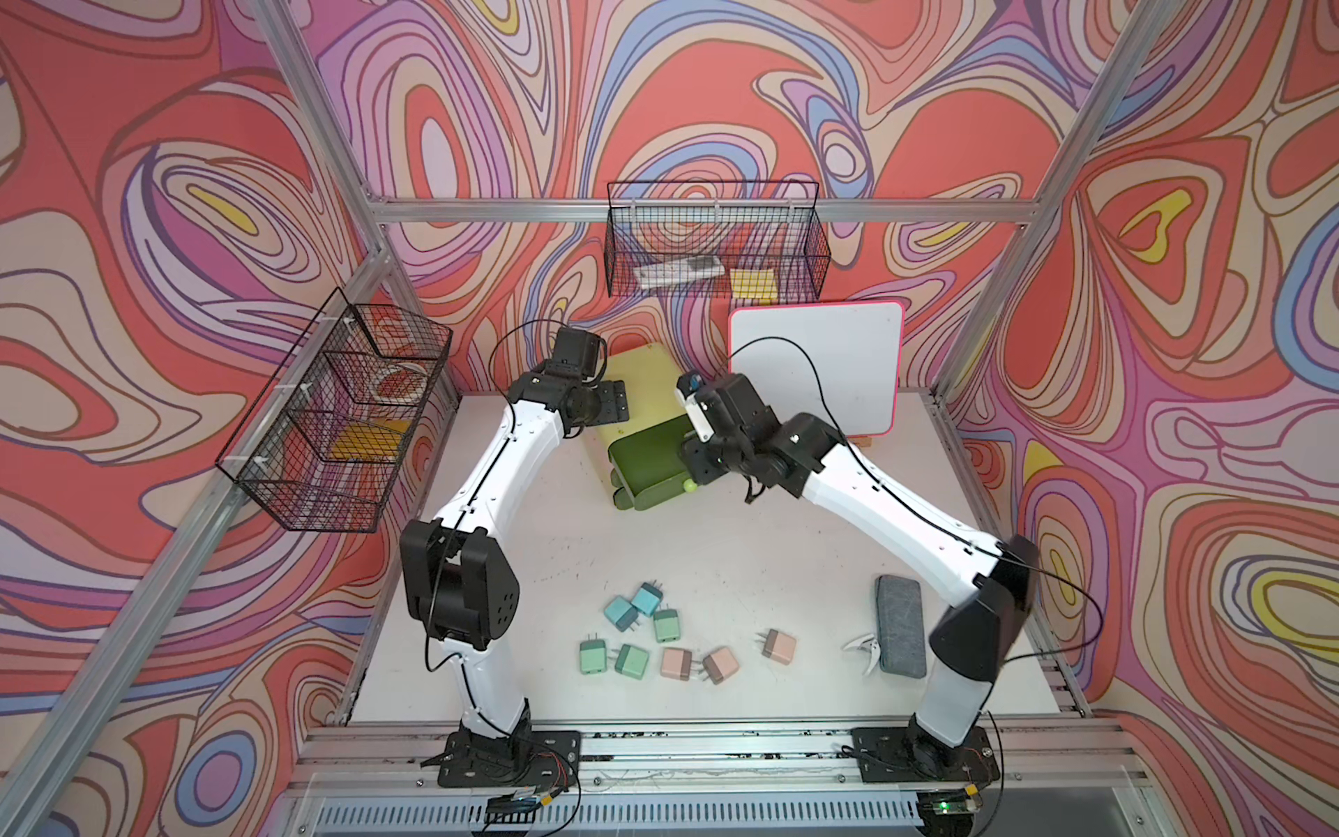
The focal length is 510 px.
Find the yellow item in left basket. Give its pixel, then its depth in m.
(375, 441), 0.729 m
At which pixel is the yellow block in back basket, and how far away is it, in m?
(761, 287), 0.839 m
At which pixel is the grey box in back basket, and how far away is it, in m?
(683, 270), 0.908 m
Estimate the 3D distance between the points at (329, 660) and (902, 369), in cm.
128.8
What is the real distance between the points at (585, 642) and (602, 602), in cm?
7.8
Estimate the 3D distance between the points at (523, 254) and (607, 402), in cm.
41.0
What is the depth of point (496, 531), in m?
0.50
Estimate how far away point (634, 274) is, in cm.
88.7
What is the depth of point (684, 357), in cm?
119.2
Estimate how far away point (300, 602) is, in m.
0.77
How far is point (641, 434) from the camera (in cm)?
86.6
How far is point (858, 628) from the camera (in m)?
0.88
